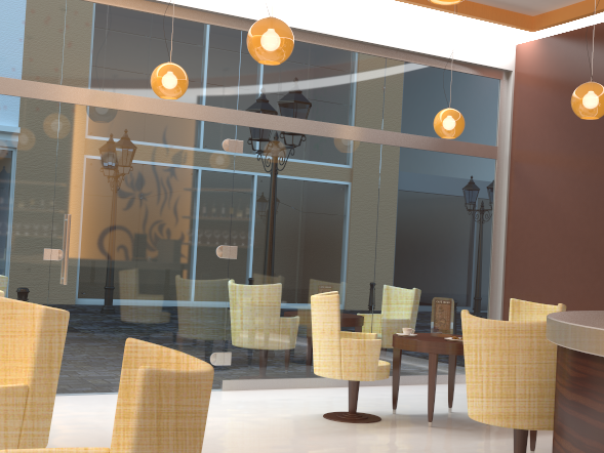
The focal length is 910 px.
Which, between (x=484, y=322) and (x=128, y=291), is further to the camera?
(x=128, y=291)

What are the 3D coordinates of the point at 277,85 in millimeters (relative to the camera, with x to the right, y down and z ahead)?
(-236, -1362, 8814)

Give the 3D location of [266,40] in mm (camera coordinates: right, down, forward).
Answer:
(-218, -1136, 5576)

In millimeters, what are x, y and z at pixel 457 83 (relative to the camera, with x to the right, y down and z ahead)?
(1698, -1558, 9859)

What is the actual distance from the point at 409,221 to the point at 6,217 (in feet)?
13.3

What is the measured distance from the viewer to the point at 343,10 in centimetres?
907

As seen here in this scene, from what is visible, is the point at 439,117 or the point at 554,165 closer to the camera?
the point at 439,117

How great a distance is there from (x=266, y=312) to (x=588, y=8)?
4.37 metres

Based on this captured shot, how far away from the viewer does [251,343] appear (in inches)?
342

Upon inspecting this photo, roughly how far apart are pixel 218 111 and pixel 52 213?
1799 millimetres

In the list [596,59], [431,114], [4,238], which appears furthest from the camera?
[431,114]

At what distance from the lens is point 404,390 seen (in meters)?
9.10

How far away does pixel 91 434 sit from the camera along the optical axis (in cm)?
631

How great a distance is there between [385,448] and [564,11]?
5233 mm

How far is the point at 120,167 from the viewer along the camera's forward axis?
8078 millimetres

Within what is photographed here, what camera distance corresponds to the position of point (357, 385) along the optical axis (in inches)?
291

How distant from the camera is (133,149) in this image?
813 cm

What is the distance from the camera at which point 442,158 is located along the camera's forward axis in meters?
9.76

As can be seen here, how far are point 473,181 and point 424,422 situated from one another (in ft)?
11.4

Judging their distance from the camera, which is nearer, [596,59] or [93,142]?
[93,142]

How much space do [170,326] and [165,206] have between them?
1.09 meters

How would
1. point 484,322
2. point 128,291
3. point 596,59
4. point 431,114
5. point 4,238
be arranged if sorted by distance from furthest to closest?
point 431,114, point 596,59, point 128,291, point 4,238, point 484,322

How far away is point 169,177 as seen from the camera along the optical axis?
8294 mm
